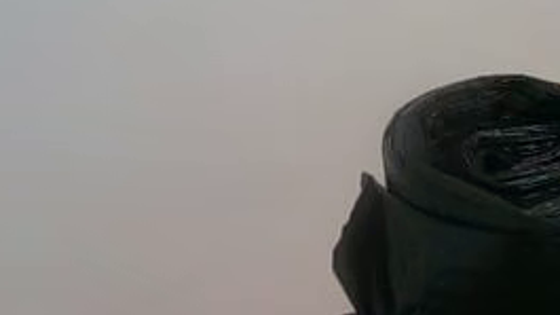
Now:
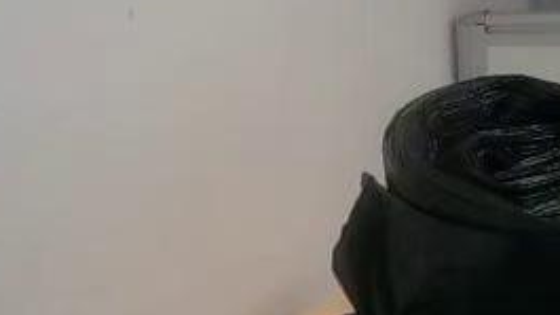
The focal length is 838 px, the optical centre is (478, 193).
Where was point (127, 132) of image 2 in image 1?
[465, 46]
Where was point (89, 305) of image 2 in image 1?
hidden
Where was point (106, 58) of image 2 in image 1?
out of view
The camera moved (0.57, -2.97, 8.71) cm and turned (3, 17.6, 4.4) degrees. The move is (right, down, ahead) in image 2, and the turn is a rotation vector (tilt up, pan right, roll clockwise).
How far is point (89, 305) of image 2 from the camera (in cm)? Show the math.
In image 1: hidden, so can't triangulate
Depth by eye ≈ 44.7 cm
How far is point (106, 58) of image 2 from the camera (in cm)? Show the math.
In image 1: out of view, so can't triangulate
Depth by eye ≈ 44.6 cm
